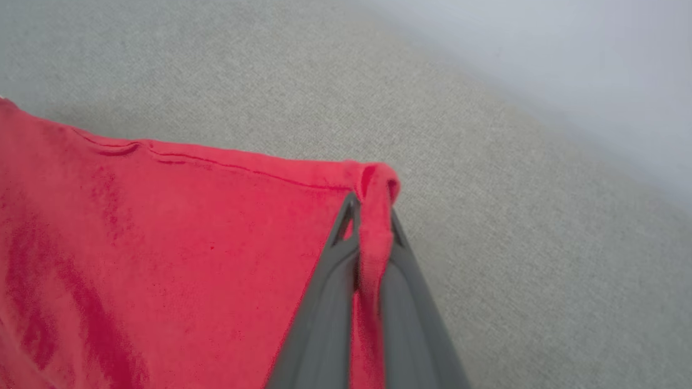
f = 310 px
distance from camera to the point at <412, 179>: 25.8 centimetres
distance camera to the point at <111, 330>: 17.6 centimetres
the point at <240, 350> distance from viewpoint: 17.8 centimetres
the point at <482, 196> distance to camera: 25.5 centimetres
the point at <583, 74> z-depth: 36.6 centimetres
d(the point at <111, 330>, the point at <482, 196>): 27.0 centimetres
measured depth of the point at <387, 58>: 32.9 centimetres
